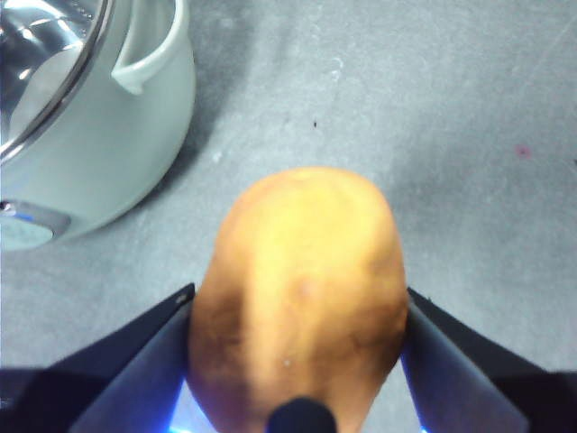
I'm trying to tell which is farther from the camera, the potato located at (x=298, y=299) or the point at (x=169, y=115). The point at (x=169, y=115) is deeper.
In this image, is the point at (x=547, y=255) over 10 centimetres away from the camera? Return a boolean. True
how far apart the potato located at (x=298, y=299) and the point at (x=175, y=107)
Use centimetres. Best guess: 24.2 centimetres.
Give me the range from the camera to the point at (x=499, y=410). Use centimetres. It's roughly 8.5 centimetres from the lens.
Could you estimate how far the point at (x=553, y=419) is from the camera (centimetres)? Close to 7.0 centimetres.
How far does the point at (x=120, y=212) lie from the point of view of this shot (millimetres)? Approximately 314 millimetres.
